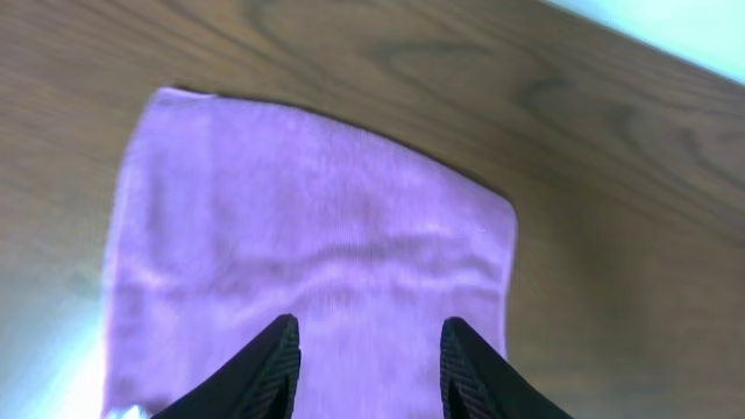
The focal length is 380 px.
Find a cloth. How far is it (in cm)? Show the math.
Pixel: (285, 215)
Opposite edges: (107, 250), (511, 260)
Size in pixels = sqrt((511 - 107)^2 + (260 - 250)^2) = 404 px
True size: about 31.3 cm
Depth = focal length * true size / size in pixels = 380 * 31.3 / 404 = 29.4 cm
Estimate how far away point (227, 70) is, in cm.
29.2
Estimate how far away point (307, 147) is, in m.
0.296
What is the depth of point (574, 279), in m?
0.327
